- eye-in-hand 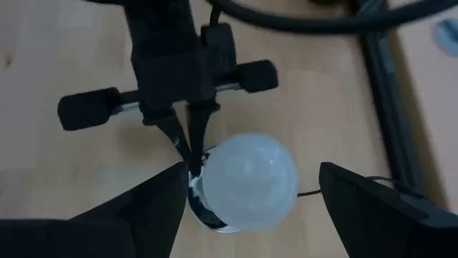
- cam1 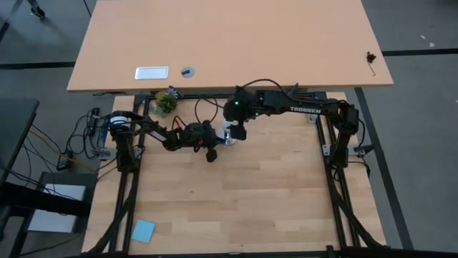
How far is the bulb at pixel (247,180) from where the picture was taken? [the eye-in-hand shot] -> About 151 millimetres.
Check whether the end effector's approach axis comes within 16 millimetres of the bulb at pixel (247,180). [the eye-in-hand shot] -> No.
